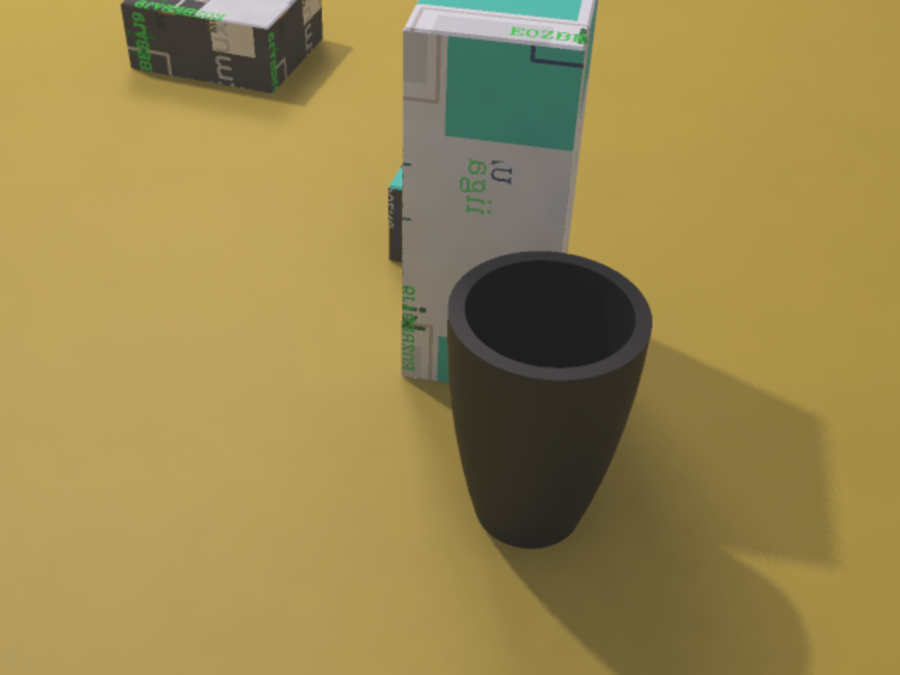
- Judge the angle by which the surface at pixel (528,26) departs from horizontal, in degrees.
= 0
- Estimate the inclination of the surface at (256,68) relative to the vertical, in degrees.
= 0
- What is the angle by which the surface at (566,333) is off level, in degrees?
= 85
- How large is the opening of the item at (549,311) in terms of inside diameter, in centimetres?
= 4.5
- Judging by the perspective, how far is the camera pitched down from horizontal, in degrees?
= 40
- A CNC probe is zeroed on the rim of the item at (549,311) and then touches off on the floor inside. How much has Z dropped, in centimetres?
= 7.4
